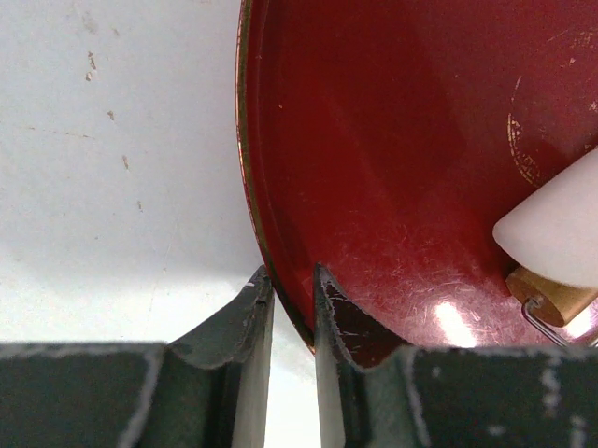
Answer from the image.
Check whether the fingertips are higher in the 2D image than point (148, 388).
Yes.
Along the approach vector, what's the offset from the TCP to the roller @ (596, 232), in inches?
0.7 inches more.
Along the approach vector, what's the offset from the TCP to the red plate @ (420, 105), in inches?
1.9 inches more.
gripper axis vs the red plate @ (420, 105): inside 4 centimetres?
No
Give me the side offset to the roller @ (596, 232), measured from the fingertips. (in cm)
Around 12.0 centimetres to the right.
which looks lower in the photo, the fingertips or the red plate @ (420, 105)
The fingertips are lower in the photo.
